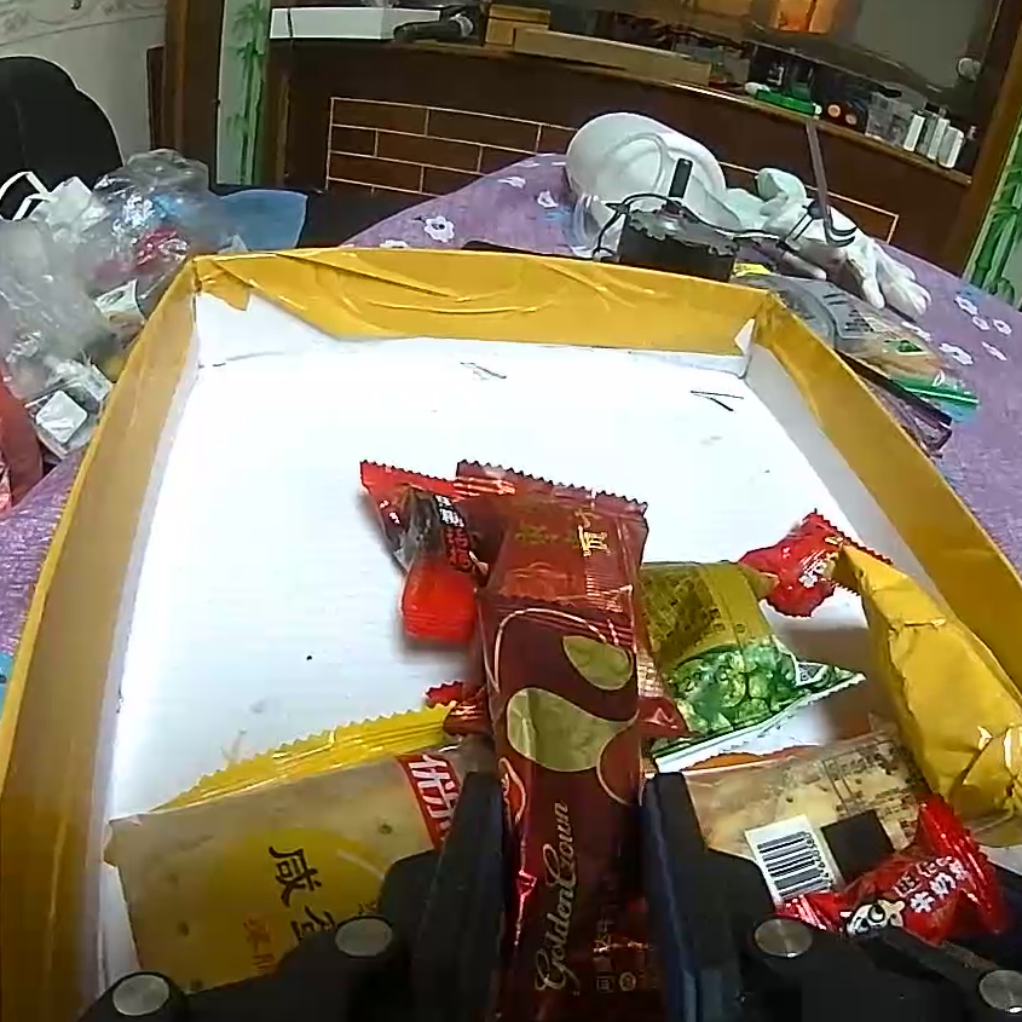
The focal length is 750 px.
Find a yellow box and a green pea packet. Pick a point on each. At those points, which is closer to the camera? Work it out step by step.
Yellow box: at (41, 657), depth: about 10.9 cm
Green pea packet: at (731, 657), depth: about 16.2 cm
Compare the depths: 10.9 < 16.2
Answer: yellow box
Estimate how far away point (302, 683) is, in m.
0.161
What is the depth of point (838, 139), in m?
0.956
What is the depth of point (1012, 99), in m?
0.847
